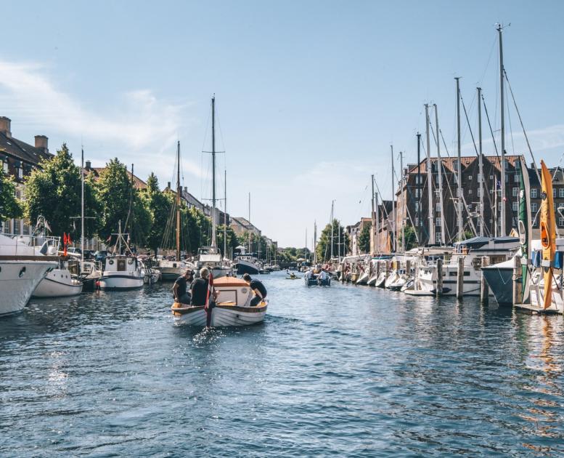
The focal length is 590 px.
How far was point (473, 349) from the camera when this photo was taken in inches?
866

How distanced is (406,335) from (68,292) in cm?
3255

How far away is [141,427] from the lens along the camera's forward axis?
11.8 m

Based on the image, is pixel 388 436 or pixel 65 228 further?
pixel 65 228

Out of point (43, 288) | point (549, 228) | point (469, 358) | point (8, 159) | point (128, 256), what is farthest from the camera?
point (8, 159)

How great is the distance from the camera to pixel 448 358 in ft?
65.9

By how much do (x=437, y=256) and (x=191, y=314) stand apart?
40.7m

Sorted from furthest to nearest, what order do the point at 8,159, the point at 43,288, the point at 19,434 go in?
the point at 8,159 > the point at 43,288 > the point at 19,434

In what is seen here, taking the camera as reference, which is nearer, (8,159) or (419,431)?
(419,431)

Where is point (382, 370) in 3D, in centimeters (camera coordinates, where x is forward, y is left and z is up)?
(1795, -303, -427)

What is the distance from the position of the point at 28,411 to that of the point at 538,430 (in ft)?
35.1

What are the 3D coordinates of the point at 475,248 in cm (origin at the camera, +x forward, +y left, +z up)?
(5216, -1695, -169)

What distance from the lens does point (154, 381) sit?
15898 millimetres

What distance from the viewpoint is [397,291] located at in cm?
6294

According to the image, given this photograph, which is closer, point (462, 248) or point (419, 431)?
point (419, 431)

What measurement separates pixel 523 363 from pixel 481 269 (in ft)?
79.7

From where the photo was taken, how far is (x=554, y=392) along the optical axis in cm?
1505

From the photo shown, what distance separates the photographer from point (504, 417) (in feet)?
41.9

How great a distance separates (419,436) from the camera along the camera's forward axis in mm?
11469

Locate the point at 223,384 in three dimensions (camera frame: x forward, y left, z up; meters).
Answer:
(15.56, 1.52, -4.08)

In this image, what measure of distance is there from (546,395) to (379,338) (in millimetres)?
10810

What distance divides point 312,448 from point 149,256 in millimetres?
71432

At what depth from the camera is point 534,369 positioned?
18.1 meters
